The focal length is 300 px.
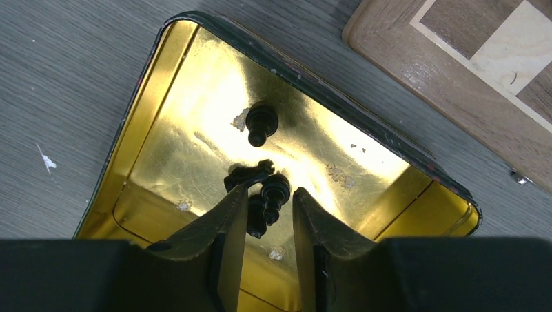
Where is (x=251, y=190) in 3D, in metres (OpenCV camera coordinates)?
(-0.017, 0.023, 0.200)

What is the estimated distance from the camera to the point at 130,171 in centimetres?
20.2

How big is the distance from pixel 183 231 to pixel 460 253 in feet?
0.24

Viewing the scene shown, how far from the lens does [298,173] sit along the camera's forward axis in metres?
0.19

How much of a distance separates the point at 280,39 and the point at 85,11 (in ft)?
0.37

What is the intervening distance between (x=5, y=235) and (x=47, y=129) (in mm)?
115

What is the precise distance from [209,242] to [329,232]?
34 millimetres

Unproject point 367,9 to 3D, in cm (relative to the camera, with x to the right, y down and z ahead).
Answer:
(4.2, -6.7, 13.5)

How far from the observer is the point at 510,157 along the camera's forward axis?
0.16 m

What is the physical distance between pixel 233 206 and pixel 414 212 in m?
0.13

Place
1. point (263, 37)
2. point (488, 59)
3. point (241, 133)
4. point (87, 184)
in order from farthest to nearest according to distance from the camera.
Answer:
point (87, 184) → point (241, 133) → point (263, 37) → point (488, 59)

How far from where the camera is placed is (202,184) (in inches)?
8.00

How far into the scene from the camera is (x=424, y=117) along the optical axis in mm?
177

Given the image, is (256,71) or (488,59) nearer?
(488,59)

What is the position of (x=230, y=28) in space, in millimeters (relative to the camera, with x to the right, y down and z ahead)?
(-19, -53, 123)

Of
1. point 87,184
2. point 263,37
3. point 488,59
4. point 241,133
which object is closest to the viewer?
point 488,59

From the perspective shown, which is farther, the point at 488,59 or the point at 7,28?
the point at 7,28

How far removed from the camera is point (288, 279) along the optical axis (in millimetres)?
232

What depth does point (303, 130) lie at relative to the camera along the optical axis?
0.18 metres

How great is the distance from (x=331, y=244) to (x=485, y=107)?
124 mm

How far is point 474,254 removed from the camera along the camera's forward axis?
33mm

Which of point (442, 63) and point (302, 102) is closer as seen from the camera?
point (442, 63)

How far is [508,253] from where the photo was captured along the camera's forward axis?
0.107 ft
